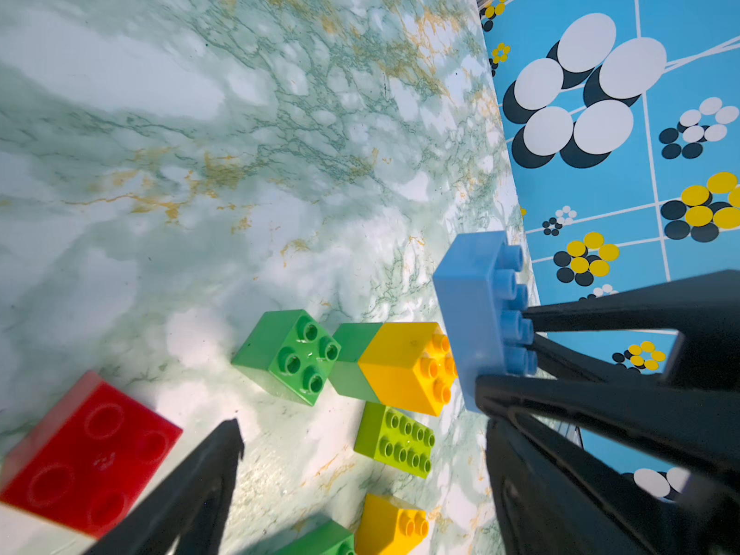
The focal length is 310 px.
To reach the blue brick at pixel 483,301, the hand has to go right.
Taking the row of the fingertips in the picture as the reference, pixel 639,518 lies below it.
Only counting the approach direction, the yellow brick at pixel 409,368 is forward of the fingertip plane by 4.8 cm.
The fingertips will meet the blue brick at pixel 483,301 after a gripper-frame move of 4.0 cm to the right, 3.3 cm up and 2.0 cm forward.
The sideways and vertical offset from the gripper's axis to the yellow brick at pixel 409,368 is 2.5 cm to the right and 2.1 cm down.
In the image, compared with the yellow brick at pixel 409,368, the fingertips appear lower.
